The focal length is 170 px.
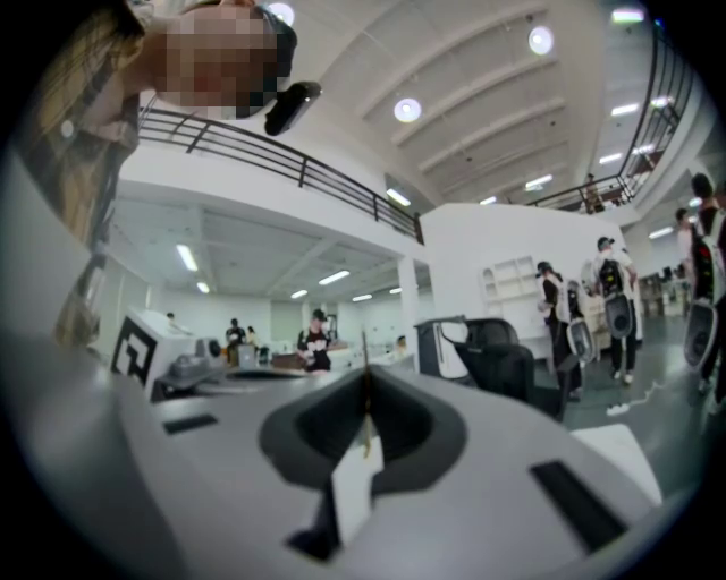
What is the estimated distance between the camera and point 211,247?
2.513 m

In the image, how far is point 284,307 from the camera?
5780 mm

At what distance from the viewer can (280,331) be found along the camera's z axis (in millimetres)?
5547

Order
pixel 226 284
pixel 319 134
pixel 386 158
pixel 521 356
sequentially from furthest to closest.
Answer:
pixel 226 284
pixel 386 158
pixel 319 134
pixel 521 356

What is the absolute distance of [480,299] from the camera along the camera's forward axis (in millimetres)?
2696

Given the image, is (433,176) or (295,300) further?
(295,300)

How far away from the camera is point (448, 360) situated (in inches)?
81.08

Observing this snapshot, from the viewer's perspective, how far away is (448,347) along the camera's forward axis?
6.934 ft

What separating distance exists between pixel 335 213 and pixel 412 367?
2732mm

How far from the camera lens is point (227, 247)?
261.2 centimetres

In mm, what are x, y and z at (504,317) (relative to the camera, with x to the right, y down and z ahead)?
(2259, 525, 2357)

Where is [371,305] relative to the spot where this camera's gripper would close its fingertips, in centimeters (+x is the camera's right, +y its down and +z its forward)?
(14.8, 68.3, 637.7)

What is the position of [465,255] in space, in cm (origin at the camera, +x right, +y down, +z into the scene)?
(188.5, -59.4, 299.3)

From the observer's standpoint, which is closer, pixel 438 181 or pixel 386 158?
pixel 386 158

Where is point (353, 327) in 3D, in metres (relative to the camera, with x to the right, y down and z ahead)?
(-0.556, 1.608, 6.395)

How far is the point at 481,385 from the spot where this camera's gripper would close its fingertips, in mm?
1125

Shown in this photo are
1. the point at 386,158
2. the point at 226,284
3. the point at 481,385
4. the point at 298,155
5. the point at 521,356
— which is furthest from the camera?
the point at 226,284

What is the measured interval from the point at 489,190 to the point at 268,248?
7148mm

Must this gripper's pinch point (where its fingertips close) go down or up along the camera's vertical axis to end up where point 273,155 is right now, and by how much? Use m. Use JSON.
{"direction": "up", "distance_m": 1.859}

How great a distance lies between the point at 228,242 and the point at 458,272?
430.0 cm

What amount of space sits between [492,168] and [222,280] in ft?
29.403

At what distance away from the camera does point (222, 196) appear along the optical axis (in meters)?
1.267

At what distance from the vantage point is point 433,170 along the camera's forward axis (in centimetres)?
475.4

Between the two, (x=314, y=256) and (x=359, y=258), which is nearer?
(x=314, y=256)

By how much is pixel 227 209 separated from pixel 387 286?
15.866 feet

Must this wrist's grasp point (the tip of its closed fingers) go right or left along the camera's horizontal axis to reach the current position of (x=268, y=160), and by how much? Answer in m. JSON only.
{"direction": "left", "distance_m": 1.306}

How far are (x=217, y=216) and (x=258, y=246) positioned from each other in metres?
0.972
